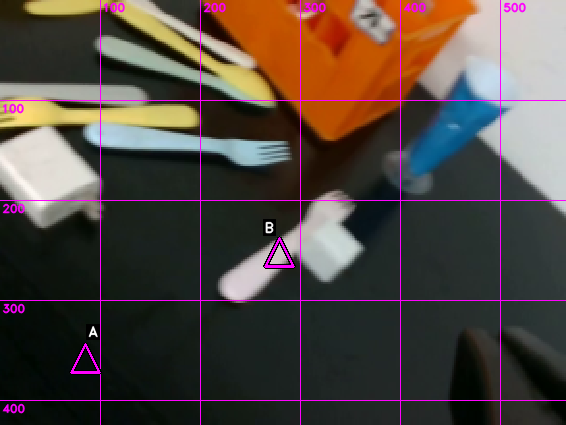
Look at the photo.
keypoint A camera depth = 318 mm.
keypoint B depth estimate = 408 mm.
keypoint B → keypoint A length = 155 mm.
